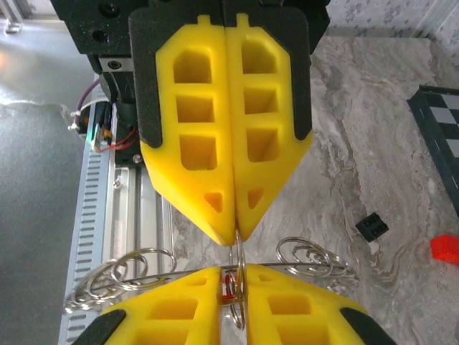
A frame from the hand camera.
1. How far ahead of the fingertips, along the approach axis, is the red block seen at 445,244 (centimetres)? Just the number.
24.8
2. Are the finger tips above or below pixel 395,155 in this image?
below
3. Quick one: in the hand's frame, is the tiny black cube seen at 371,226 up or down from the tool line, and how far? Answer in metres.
down 0.175
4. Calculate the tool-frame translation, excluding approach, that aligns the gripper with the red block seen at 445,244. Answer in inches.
right 12.3; down 7.6
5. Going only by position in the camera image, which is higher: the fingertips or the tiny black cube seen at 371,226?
the tiny black cube seen at 371,226
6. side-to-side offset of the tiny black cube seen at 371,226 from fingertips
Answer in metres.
right 0.209
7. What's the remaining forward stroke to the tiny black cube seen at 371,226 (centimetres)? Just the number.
26.8
